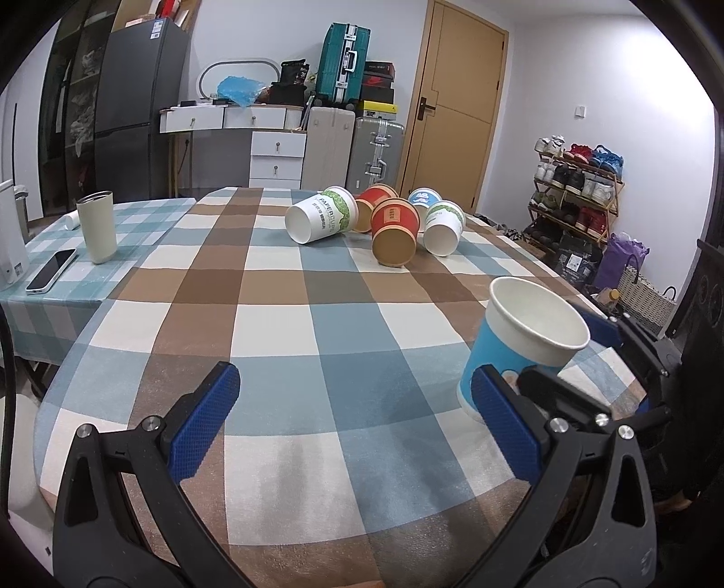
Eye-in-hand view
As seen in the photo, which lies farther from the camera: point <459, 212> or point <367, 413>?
point <459, 212>
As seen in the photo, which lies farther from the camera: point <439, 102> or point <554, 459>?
point <439, 102>
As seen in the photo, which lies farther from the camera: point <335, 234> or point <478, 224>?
point <478, 224>
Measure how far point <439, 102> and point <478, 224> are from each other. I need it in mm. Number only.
2086
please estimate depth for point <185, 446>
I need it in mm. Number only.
60
